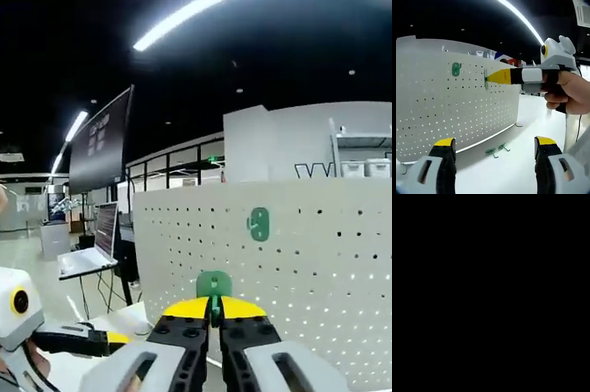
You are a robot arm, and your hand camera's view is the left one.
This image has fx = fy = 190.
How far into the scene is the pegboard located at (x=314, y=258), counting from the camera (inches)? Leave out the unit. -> 7.7
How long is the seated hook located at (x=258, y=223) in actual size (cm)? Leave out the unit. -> 4.6
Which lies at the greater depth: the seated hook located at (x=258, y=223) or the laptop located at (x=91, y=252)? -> laptop
